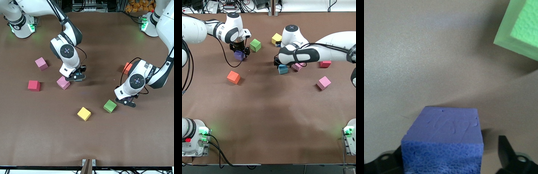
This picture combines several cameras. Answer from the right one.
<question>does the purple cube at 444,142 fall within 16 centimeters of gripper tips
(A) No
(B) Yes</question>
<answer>(B)</answer>
